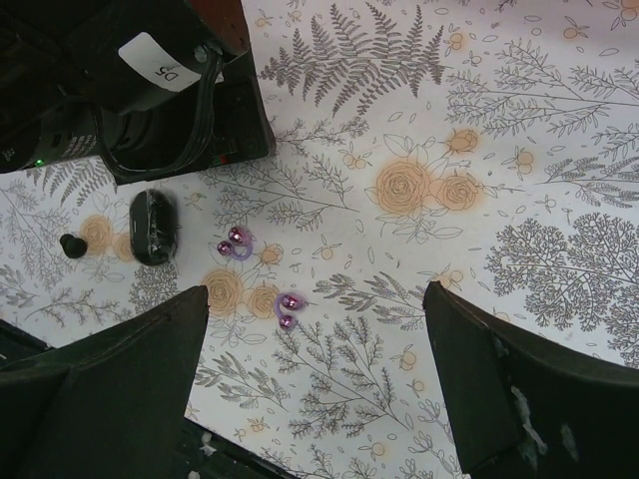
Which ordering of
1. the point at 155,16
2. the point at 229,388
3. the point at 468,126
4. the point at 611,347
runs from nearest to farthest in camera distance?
the point at 155,16 < the point at 611,347 < the point at 468,126 < the point at 229,388

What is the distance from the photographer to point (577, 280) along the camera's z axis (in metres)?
0.26

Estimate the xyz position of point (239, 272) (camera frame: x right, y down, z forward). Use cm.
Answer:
(-6.8, 2.4, 32.9)

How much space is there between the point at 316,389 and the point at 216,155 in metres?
0.19

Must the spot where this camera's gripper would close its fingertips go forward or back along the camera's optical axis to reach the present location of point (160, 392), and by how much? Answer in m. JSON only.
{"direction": "back", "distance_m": 0.046}

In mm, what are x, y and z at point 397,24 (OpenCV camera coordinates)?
(64, -179, 317)

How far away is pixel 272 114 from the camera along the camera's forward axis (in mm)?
339

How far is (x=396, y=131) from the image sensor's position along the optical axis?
0.31 meters

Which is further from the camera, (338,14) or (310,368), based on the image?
(338,14)

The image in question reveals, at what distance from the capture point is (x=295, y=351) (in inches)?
12.13

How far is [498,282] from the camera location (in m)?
0.28

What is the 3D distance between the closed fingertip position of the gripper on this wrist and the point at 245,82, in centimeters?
15.6

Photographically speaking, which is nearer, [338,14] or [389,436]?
[389,436]

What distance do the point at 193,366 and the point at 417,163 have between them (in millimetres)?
231

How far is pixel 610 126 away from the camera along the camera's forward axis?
0.877 feet

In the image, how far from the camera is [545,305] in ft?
0.87

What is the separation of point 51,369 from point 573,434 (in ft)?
0.29

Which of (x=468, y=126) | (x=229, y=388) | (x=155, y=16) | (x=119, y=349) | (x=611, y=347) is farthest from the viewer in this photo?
(x=229, y=388)

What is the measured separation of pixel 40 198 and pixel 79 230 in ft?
0.21

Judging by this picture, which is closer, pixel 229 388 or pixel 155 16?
pixel 155 16

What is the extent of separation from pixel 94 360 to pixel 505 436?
0.287 ft

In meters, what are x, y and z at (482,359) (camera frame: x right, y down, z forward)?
(0.040, 0.029, 0.096)

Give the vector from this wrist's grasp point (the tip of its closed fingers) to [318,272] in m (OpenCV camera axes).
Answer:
(0.000, 0.004, 0.162)

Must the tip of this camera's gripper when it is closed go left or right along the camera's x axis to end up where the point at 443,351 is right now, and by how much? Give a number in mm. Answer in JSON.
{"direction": "right", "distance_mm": 41}

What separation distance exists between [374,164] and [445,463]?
0.22 m

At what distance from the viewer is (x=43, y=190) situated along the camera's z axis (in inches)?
15.74

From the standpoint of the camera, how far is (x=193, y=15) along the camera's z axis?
121 millimetres
